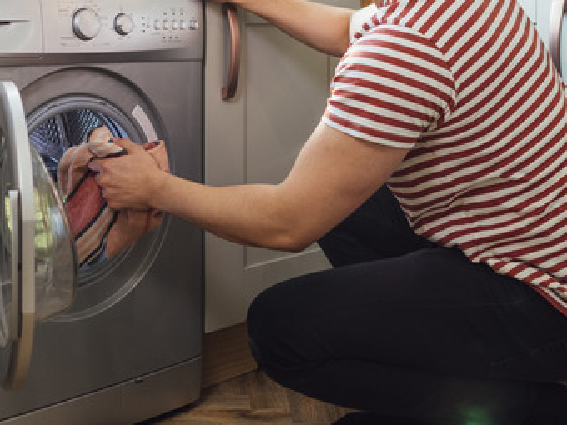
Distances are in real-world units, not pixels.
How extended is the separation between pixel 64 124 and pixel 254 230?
0.52 meters

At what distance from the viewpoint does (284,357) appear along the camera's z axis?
1.80m

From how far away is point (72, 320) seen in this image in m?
2.00

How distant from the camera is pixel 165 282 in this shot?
2155 millimetres

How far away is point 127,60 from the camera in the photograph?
2.00 m

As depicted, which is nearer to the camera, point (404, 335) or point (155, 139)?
point (404, 335)

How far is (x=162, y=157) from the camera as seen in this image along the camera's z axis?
5.73 ft

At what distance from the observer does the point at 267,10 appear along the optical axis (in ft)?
7.19

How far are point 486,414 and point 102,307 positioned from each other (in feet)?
2.31

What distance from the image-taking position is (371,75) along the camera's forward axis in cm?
154

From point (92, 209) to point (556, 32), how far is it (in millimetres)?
1082

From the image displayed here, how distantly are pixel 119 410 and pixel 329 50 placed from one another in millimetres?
795

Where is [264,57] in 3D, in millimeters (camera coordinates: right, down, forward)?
(-39, -319, 2330)

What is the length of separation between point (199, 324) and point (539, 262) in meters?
0.79

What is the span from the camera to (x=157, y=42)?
2.05m

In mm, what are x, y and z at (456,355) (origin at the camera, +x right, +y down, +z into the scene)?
(264, 219, 1737)

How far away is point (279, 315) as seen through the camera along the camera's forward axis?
5.86ft

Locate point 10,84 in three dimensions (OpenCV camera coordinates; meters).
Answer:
(-0.35, -0.17, 1.49)

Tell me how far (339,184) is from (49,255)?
1.32ft

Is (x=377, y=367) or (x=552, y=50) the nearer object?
(x=377, y=367)
